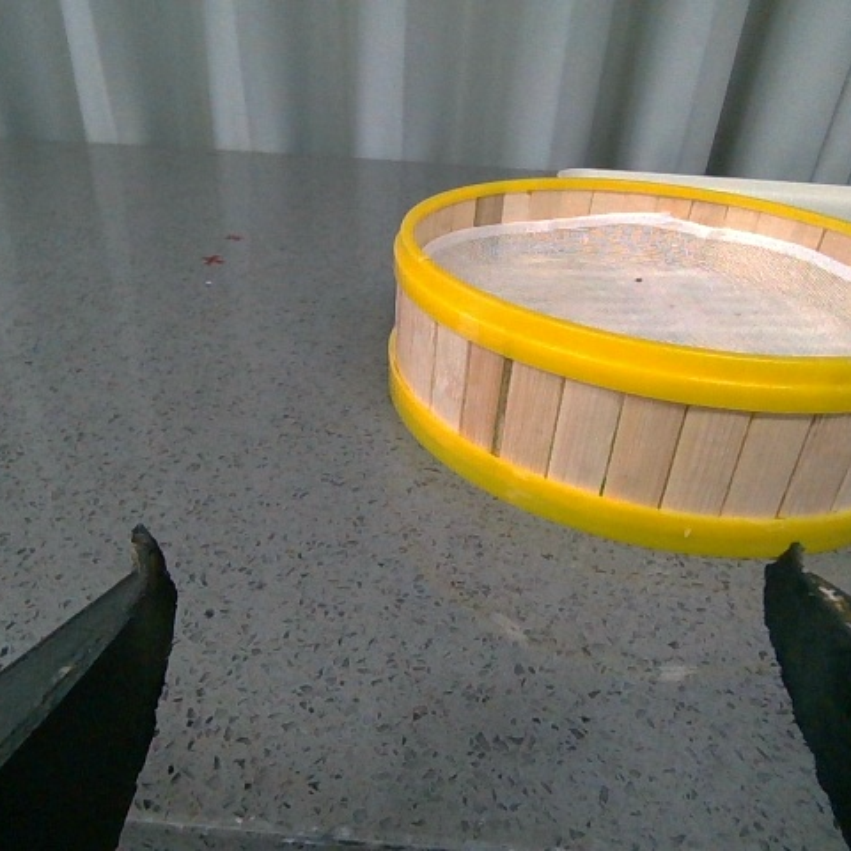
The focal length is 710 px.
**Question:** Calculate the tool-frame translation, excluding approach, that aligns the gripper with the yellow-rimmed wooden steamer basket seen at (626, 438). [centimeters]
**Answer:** Right 5.9 centimeters, down 3.6 centimeters

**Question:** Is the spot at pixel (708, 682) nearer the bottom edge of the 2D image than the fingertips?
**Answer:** Yes

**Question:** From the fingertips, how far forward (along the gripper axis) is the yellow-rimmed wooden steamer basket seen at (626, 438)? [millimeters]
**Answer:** 104 millimeters

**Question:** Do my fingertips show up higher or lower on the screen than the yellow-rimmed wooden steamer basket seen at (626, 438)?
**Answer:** Lower

